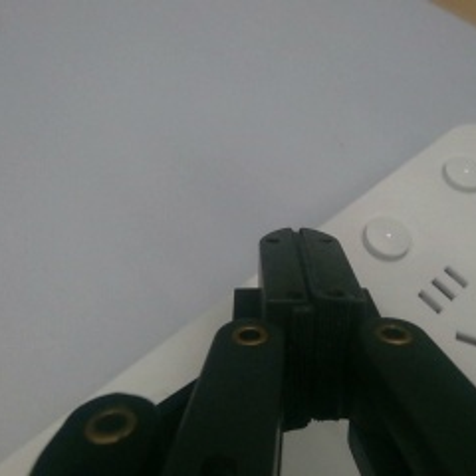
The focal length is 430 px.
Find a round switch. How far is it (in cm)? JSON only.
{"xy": [387, 237], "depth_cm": 13.5}
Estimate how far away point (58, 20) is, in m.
0.239
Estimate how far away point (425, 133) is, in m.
0.209
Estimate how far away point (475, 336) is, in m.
0.120
